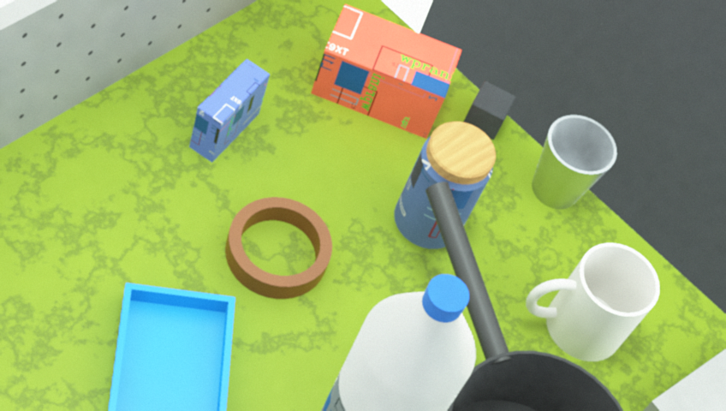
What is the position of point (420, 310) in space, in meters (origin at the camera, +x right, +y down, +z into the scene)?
(0.041, 0.074, 0.945)

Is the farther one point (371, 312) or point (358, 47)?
point (358, 47)

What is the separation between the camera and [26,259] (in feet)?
4.016

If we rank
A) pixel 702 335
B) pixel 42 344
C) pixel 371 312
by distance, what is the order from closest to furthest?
1. pixel 371 312
2. pixel 42 344
3. pixel 702 335

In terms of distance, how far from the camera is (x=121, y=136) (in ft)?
4.336

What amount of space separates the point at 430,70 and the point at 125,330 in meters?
0.414

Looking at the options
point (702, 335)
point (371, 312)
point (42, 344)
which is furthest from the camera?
point (702, 335)

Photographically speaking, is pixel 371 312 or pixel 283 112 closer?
pixel 371 312

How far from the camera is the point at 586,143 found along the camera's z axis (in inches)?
54.51

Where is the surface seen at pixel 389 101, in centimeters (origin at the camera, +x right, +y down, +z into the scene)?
(2.7, -10.7, 137.9)

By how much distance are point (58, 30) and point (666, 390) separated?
66.8 cm

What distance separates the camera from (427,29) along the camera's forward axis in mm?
1971

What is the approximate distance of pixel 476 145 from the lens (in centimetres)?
125.1

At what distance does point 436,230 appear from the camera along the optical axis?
1299 millimetres

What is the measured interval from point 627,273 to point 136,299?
46.7 centimetres

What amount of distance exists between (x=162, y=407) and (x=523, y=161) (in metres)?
0.481

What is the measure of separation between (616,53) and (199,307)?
2.457 ft

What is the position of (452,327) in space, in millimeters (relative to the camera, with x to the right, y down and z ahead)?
(63, 86, 950)

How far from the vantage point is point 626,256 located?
1.280m

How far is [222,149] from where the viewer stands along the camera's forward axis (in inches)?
52.44

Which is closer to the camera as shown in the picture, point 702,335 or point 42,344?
point 42,344

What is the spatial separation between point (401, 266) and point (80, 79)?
14.20 inches

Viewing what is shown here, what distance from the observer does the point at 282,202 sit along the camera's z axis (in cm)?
129.4
